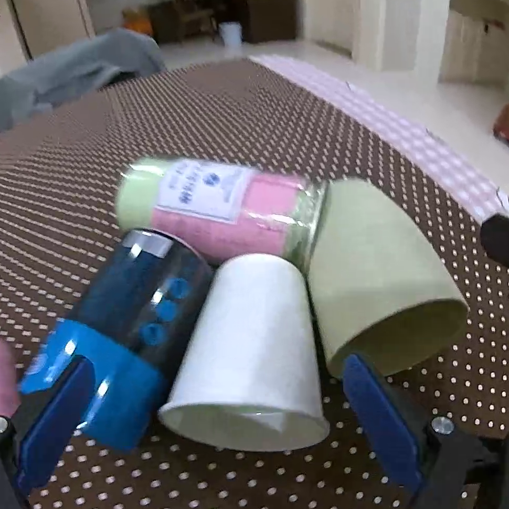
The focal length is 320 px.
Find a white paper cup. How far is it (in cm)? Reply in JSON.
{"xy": [245, 389], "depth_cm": 11.0}
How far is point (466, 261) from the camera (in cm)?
20.6
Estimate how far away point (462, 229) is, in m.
0.23
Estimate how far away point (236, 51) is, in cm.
287.0
